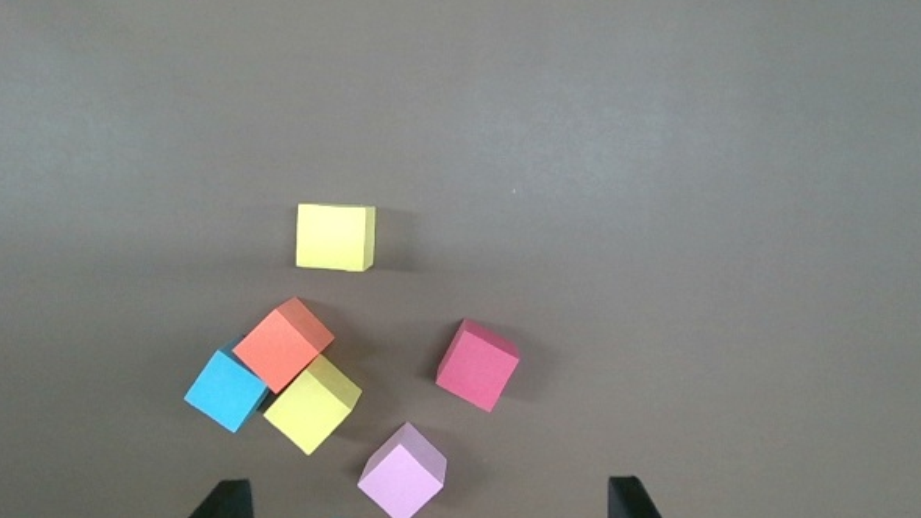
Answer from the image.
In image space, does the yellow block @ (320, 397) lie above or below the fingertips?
above
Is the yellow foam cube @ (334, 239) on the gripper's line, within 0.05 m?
no
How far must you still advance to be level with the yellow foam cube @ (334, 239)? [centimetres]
39.7 cm
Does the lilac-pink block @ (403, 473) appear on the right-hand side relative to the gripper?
no
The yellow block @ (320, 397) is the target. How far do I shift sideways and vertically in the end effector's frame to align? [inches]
left: 5.1 in, down: 4.4 in
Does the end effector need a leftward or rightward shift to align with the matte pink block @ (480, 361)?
right
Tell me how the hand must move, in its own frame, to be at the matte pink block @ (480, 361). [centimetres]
right: 2.2 cm, down: 7.5 cm, forward: 39.4 cm
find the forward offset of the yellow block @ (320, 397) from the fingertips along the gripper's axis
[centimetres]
40.1 cm
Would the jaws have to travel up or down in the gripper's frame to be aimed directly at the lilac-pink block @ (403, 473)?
down
